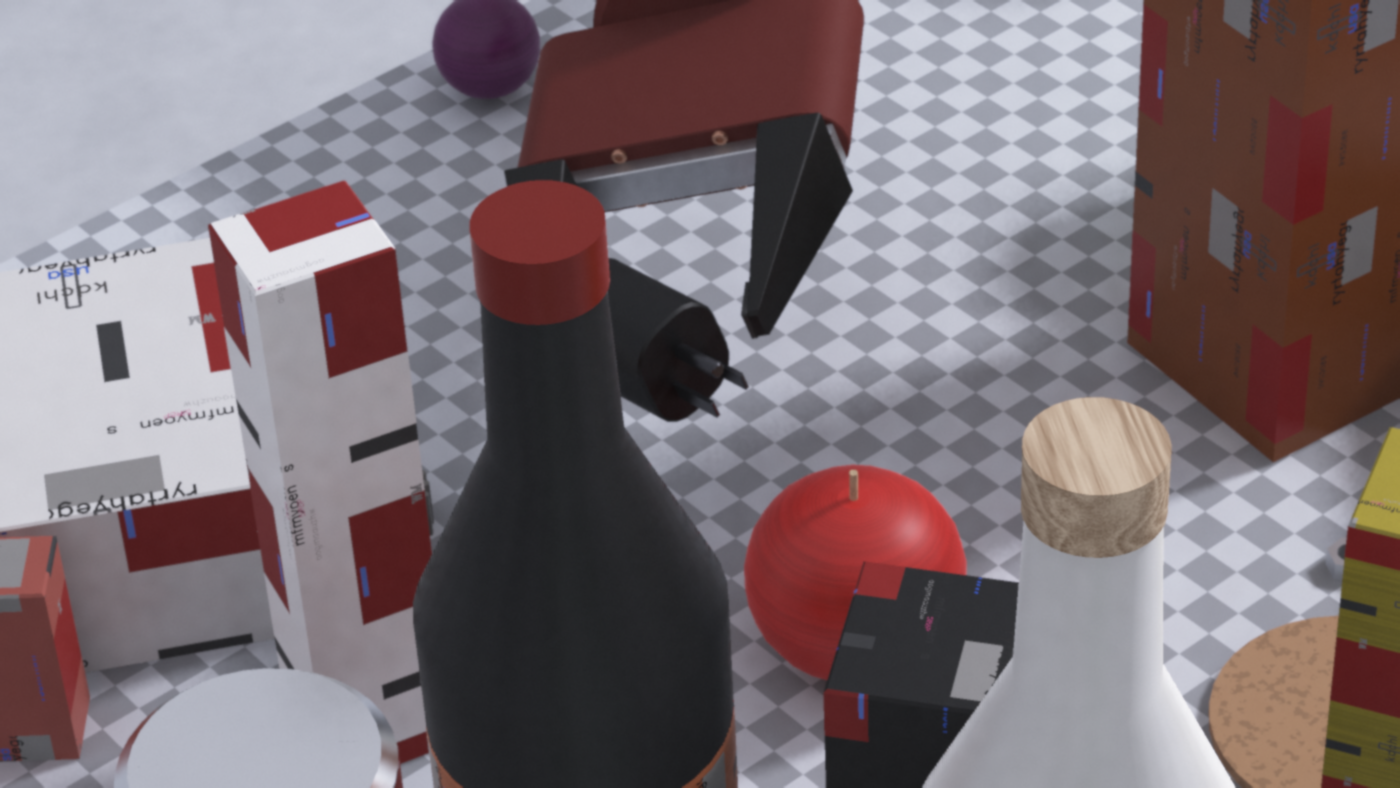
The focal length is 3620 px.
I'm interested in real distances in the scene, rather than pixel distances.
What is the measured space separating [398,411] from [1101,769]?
0.994 feet

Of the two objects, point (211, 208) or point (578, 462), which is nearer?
point (578, 462)

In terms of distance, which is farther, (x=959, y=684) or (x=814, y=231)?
(x=814, y=231)

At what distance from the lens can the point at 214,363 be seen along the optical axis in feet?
3.71

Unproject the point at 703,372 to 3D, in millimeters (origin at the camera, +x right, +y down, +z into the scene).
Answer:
(1, -7, 1095)

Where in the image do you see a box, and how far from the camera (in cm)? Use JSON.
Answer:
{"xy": [131, 451], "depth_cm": 110.2}

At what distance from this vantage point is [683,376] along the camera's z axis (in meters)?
1.09

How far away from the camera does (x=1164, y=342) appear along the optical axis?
47.27 inches

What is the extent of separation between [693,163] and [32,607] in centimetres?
25.2

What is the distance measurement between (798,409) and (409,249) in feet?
0.54

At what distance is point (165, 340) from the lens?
3.746 ft

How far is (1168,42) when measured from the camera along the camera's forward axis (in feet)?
3.70

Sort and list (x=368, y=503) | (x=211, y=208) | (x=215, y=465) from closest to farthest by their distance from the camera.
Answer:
(x=368, y=503) < (x=215, y=465) < (x=211, y=208)

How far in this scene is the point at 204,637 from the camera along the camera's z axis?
1.12 meters

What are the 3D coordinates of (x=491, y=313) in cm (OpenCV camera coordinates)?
(-4.6, -1.8, 79.9)

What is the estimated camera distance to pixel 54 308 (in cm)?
115.6

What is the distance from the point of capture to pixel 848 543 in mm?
1066

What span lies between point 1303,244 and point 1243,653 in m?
0.13
